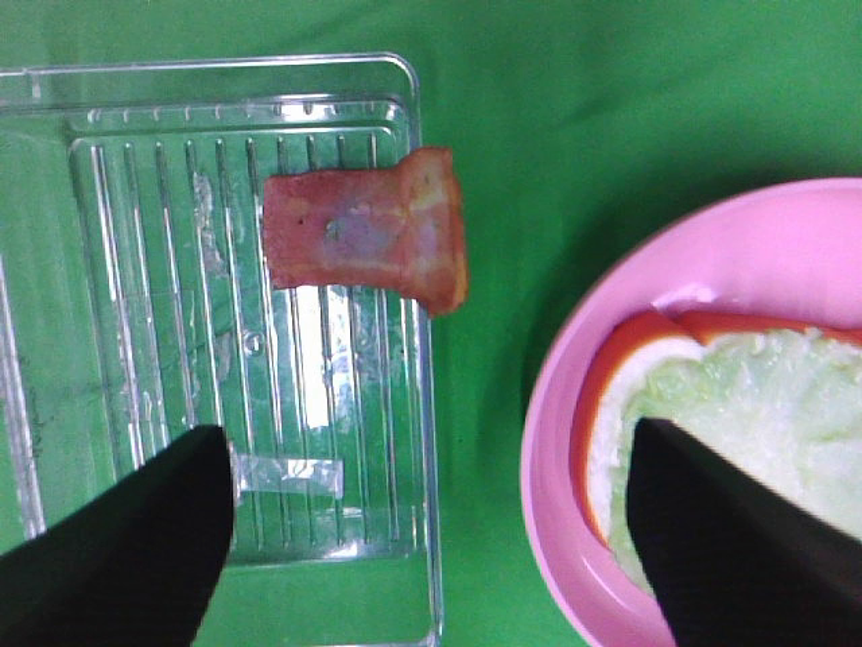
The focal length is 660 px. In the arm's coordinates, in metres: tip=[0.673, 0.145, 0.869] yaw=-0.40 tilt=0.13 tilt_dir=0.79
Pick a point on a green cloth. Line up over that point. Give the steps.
Green cloth: pixel (597, 120)
Where the gripper would land: (405, 290)
Error right in the image: about 0.070 m
Error up in the image: about 0.064 m
Image right, in the arm's axes = (cos(yaw), sin(yaw)) = (cos(-0.40), sin(-0.40)) = (0.921, -0.389)
Image up, in the arm's axes = (-sin(yaw), cos(yaw)) = (0.389, 0.921)
Move = error right * image right + error up * image up = 0.070 * (0.921, -0.389) + 0.064 * (0.389, 0.921) = (0.089, 0.032) m
Goal = tip + move = (0.673, 0.145) + (0.089, 0.032) = (0.762, 0.177) m
Length of the move = sqrt(0.089^2 + 0.032^2) = 0.095 m
Lined up before the move (within 0.02 m)? 0.095 >= 0.02, so no
